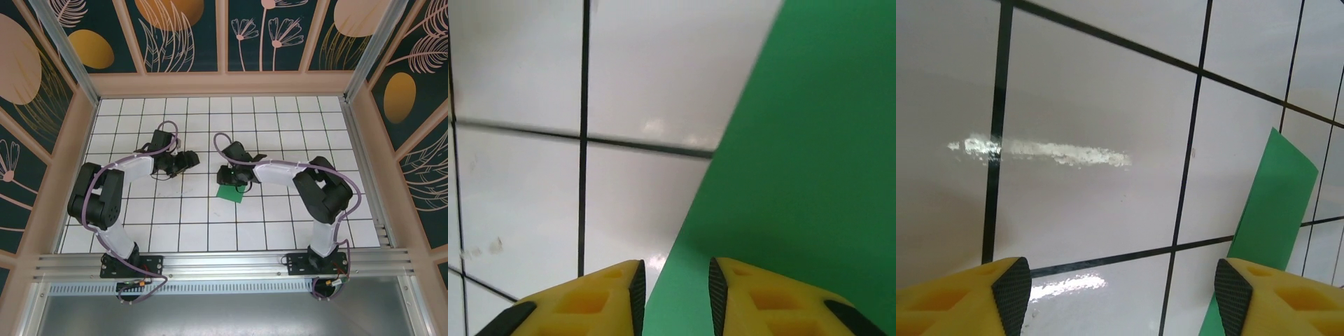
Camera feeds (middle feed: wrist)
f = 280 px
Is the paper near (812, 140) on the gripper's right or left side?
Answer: right
